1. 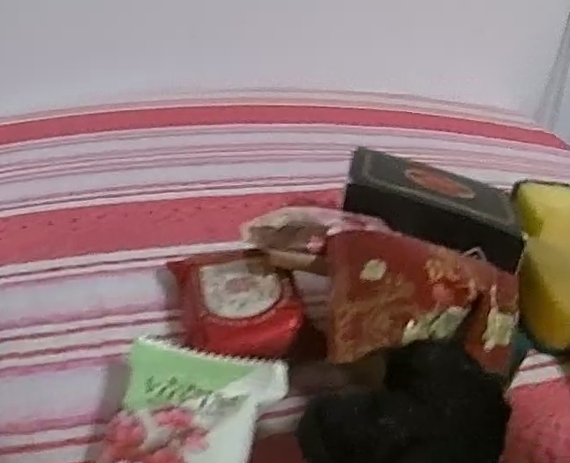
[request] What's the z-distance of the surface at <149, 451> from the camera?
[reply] roughly 151 millimeters
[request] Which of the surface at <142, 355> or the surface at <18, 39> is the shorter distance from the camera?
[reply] the surface at <142, 355>
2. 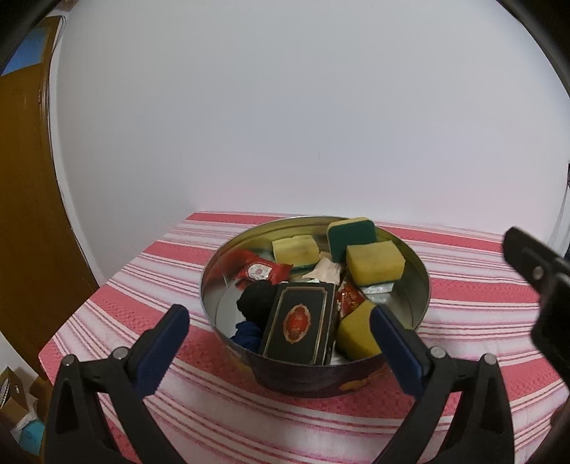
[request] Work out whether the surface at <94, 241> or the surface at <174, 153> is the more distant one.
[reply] the surface at <94, 241>
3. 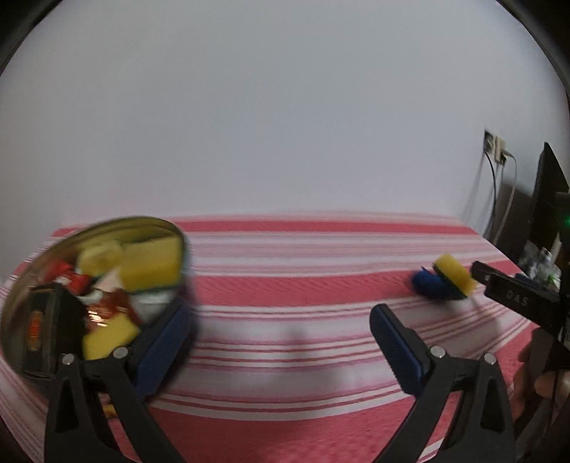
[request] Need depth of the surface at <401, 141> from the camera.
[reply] roughly 436 millimeters
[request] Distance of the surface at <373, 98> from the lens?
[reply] roughly 373 millimeters
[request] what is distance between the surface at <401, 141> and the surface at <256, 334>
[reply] roughly 519 millimeters
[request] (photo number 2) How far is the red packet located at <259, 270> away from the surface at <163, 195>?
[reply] roughly 591 millimeters
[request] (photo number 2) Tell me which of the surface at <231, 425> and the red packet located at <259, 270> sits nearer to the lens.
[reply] the surface at <231, 425>
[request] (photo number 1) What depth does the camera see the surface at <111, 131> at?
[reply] roughly 396 millimeters
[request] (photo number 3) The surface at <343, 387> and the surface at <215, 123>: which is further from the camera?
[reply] the surface at <215, 123>
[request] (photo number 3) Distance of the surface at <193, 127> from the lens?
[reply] roughly 374 millimeters
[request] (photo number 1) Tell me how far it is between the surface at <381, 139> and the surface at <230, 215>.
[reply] roughly 203 millimeters
